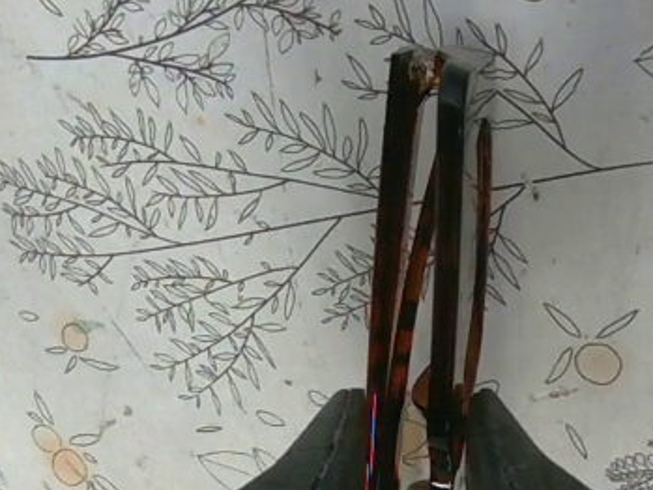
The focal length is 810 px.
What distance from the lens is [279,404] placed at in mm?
193

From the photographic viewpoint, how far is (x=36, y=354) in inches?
8.77

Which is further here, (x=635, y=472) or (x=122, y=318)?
(x=122, y=318)

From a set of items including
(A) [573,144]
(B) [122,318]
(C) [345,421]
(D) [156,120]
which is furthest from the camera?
(B) [122,318]

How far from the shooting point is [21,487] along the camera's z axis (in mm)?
243

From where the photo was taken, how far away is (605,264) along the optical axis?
150mm

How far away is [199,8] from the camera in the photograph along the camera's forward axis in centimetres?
17.3

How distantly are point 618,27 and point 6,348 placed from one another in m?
0.176

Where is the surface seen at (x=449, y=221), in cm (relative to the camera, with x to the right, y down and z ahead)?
(2.0, -0.4, 12.6)

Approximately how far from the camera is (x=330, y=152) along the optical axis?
0.169 meters

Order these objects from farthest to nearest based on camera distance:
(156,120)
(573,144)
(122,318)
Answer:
(122,318)
(156,120)
(573,144)

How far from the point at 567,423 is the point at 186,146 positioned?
4.00 inches

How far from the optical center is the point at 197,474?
21.1 centimetres

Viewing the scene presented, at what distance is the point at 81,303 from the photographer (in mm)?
211

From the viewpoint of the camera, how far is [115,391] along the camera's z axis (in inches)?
8.46

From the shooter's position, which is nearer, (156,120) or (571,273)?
(571,273)

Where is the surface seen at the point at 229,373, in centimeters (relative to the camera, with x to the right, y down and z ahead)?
(-2.3, 3.1, 19.7)

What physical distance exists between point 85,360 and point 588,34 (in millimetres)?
148

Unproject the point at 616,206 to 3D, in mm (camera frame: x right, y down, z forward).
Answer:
(54, -7, 146)

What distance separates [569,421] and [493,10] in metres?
0.083

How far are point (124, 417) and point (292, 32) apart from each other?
11.1 centimetres

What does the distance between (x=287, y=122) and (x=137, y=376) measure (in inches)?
3.18

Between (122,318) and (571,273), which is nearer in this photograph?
(571,273)
